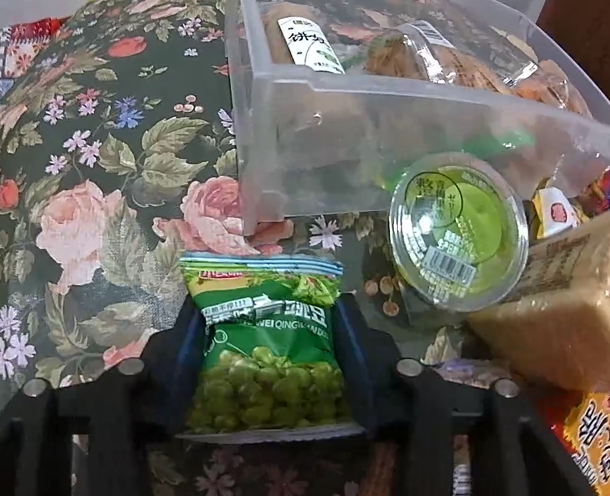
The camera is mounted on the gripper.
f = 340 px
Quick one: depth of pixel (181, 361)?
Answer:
81 millimeters.
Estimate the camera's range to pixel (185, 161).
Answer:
147 millimeters.
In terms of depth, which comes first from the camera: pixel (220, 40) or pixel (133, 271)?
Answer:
Pixel (133, 271).
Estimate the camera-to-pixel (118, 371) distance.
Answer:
70 millimeters.
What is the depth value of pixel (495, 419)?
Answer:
62 millimeters.
